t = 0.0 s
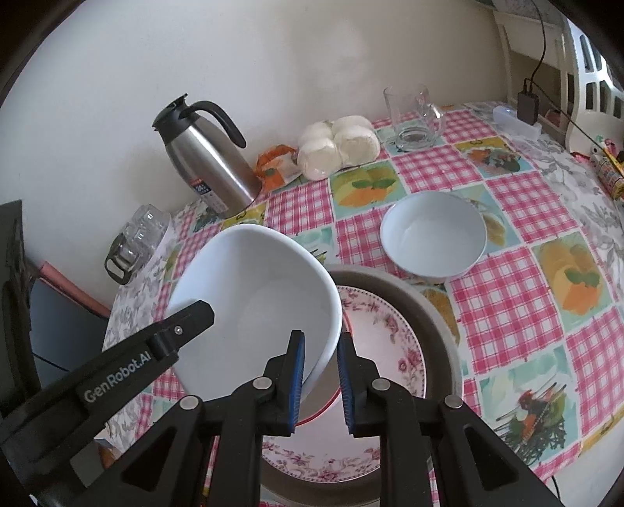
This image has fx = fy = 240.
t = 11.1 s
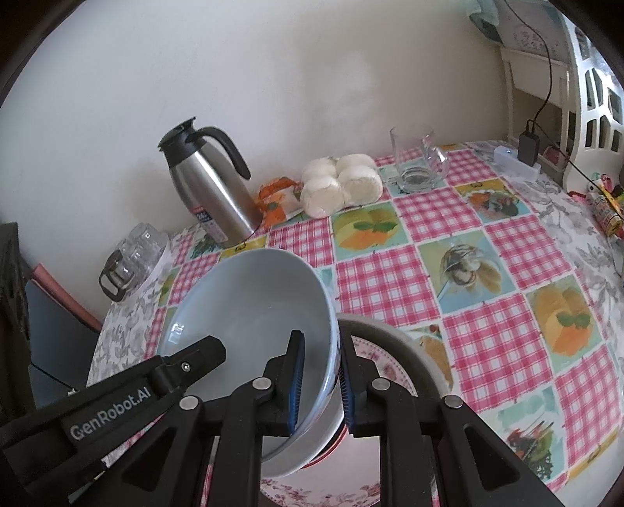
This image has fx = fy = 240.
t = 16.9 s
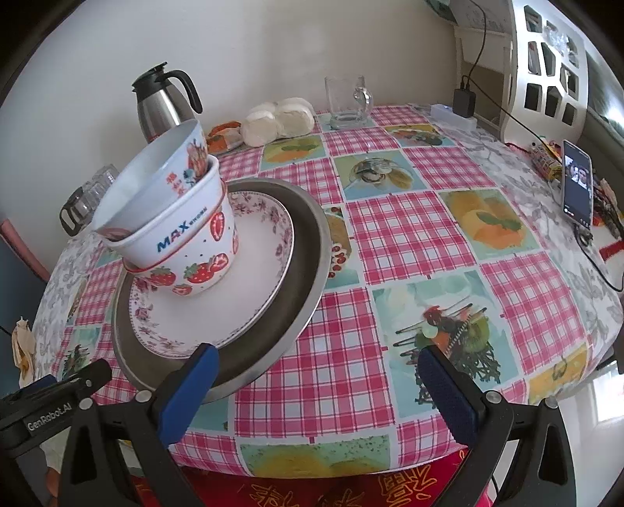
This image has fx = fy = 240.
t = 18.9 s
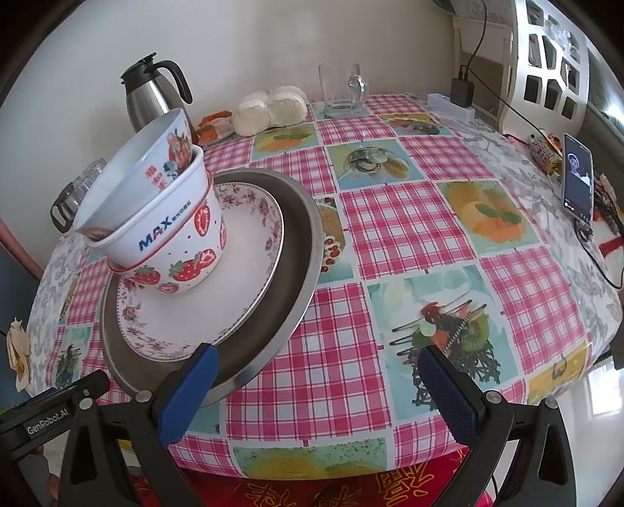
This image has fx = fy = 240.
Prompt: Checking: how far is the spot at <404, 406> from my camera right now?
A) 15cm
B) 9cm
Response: A) 15cm

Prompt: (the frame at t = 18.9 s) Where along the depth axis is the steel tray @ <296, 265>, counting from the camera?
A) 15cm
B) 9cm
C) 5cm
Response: A) 15cm

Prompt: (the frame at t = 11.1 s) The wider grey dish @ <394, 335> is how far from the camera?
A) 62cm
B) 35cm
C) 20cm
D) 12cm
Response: C) 20cm

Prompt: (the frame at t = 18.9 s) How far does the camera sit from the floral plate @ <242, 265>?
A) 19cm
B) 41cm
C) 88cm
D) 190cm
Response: A) 19cm

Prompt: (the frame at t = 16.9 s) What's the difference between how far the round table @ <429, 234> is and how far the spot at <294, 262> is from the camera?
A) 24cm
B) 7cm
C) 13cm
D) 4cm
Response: B) 7cm

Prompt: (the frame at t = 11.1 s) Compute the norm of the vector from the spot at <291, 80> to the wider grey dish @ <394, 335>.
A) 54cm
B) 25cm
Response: A) 54cm

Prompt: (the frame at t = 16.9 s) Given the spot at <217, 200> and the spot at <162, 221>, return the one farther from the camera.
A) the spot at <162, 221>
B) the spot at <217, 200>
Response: B) the spot at <217, 200>

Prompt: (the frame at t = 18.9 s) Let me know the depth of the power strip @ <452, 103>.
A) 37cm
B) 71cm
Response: A) 37cm

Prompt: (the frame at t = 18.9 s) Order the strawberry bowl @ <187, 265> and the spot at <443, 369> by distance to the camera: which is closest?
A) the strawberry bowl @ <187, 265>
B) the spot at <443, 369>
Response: B) the spot at <443, 369>

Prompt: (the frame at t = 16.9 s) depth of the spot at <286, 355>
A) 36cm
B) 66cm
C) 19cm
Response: C) 19cm

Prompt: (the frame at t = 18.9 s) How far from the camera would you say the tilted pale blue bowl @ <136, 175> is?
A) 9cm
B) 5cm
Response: A) 9cm

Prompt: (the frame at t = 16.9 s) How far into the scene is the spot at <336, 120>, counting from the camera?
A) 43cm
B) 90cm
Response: A) 43cm

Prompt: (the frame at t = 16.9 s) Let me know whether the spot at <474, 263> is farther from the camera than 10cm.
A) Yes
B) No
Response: A) Yes

